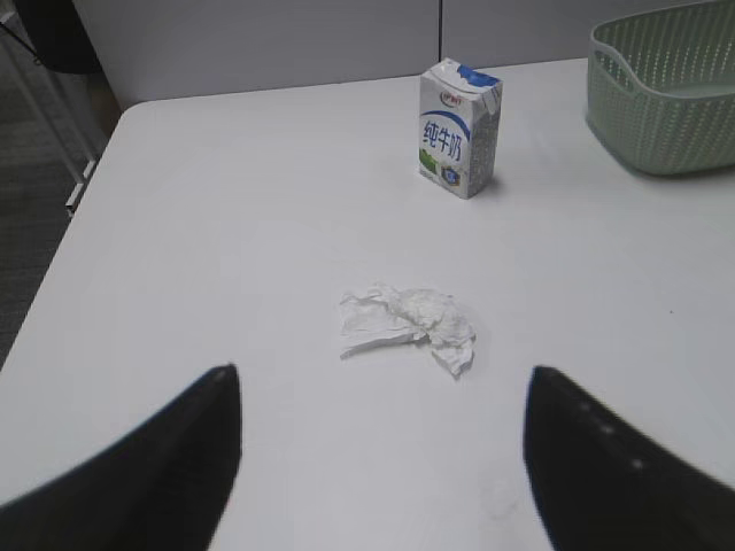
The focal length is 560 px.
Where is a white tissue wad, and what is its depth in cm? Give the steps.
Pixel: (386, 316)
Edge pixels: (343, 315), (474, 338)
Size in pixels = √((474 − 343)² + (338 − 315)²) = 133 px
Actual size ≈ 10.1 cm
Distance = focal length × actual size / size in pixels = 560 × 10.1 / 133 = 42.5 cm
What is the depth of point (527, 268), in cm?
45.7
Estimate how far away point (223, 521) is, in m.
0.336
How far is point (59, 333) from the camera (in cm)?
45.1
